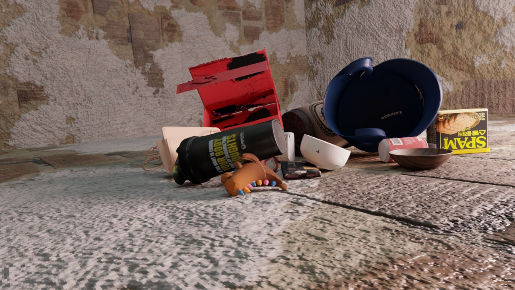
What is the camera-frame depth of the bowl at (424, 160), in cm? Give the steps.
Opposite edges: (389, 154), (452, 154)
Real size parallel to the image plane ≈ 12.8 cm
Apparent size = 452 - 389 = 63 px
Focal length ≈ 370 px
Distance = focal length × real size / apparent size = 370 × 12.8 / 63 = 75.2 cm
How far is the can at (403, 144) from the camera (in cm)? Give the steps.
Opposite edges: (378, 151), (428, 145)
Real size parallel to the image plane ≈ 11.4 cm
Apparent size = √((428 - 378)² + (151 - 145)²) = 50 px
Distance = focal length × real size / apparent size = 370 × 11.4 / 50 = 84.4 cm
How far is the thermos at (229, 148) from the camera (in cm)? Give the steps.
Opposite edges: (173, 168), (286, 144)
Real size parallel to the image plane ≈ 22.2 cm
Apparent size = √((286 - 173)² + (168 - 144)²) = 116 px
Distance = focal length × real size / apparent size = 370 × 22.2 / 116 = 70.8 cm
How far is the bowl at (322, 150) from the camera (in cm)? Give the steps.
Opposite edges: (300, 145), (346, 162)
Real size parallel to the image plane ≈ 10.4 cm
Apparent size = √((346 - 300)² + (162 - 145)²) = 49 px
Distance = focal length × real size / apparent size = 370 × 10.4 / 49 = 78.5 cm
